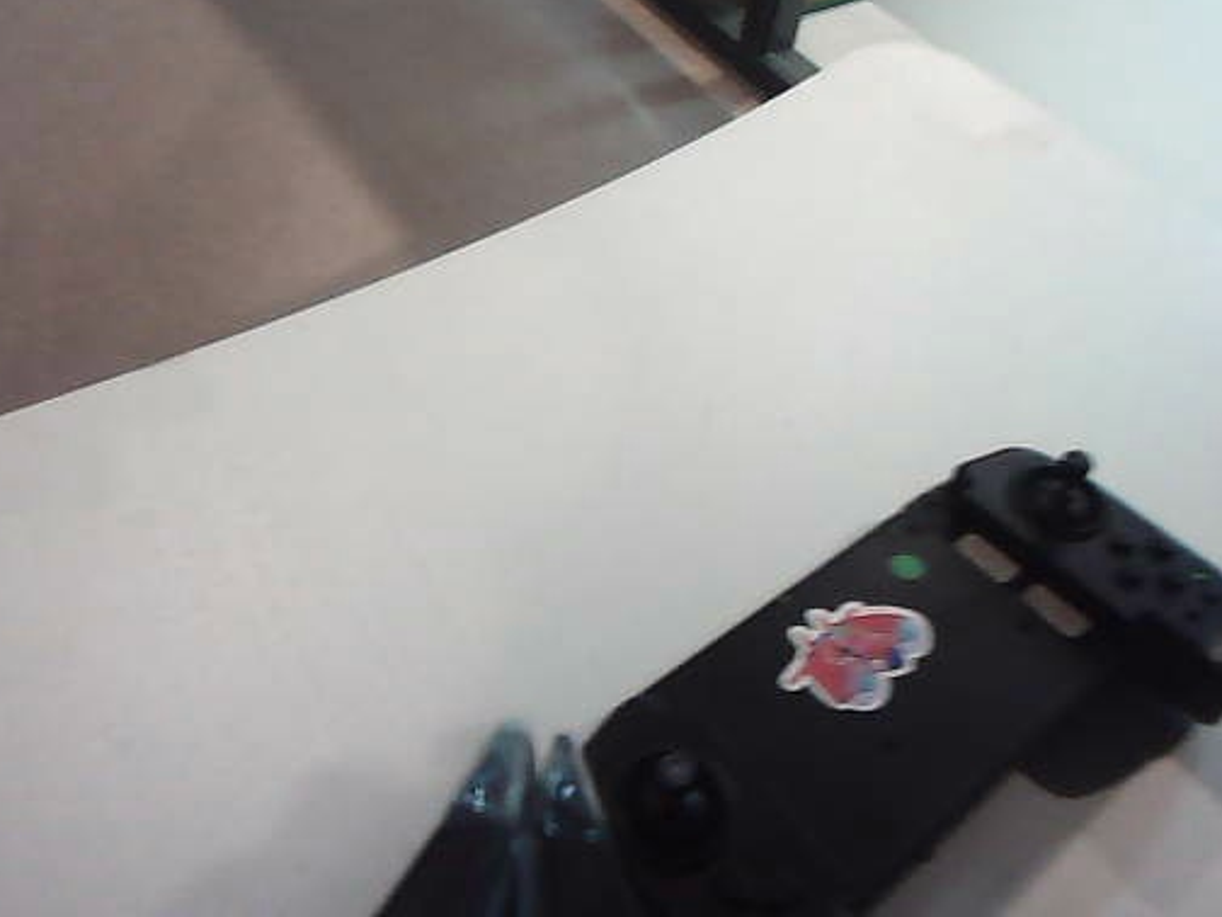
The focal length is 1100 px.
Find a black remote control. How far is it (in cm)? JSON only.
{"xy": [1017, 624], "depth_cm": 34.4}
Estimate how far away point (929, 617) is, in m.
0.344
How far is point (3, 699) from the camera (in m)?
0.315
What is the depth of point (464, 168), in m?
1.679
